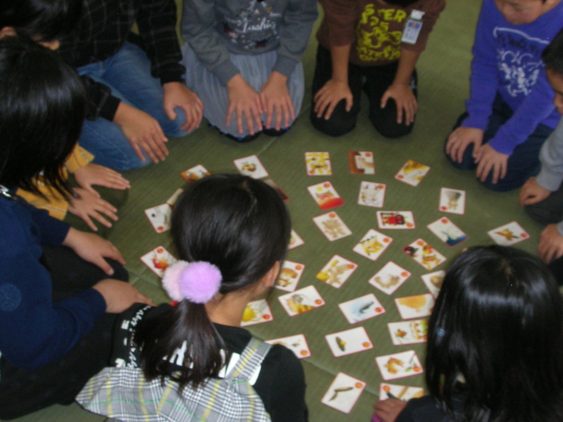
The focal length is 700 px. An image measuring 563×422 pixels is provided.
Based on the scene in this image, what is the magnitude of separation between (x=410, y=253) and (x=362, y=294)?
0.86ft

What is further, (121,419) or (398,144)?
(398,144)

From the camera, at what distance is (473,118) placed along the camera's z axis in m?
2.77

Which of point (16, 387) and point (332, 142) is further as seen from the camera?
point (332, 142)

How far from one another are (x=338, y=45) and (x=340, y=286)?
1.02 m

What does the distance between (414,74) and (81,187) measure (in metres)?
1.50

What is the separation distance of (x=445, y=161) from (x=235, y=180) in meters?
1.68

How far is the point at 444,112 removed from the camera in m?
3.05

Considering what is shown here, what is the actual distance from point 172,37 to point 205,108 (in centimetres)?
32

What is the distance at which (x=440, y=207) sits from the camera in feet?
8.76

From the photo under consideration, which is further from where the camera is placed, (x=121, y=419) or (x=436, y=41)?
(x=436, y=41)

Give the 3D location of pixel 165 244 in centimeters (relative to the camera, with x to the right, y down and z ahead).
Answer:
(-42, 12, 251)

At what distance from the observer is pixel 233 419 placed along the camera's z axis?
1329 millimetres

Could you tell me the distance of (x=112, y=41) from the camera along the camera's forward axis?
268cm

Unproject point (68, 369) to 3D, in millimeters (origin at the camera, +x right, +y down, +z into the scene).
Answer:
(-596, 443, 1962)

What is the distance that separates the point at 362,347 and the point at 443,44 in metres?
1.76

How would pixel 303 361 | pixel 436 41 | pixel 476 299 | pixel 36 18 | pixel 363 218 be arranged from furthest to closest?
pixel 436 41 > pixel 363 218 > pixel 303 361 > pixel 36 18 > pixel 476 299

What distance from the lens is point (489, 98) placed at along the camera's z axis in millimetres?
2766

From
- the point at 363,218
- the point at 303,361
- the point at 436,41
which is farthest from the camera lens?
the point at 436,41

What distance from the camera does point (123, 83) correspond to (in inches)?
110

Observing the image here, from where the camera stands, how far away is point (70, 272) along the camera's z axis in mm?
2086

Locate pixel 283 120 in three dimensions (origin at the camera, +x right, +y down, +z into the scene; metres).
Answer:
(0.01, -0.37, 2.85)

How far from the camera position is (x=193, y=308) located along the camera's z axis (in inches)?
49.0
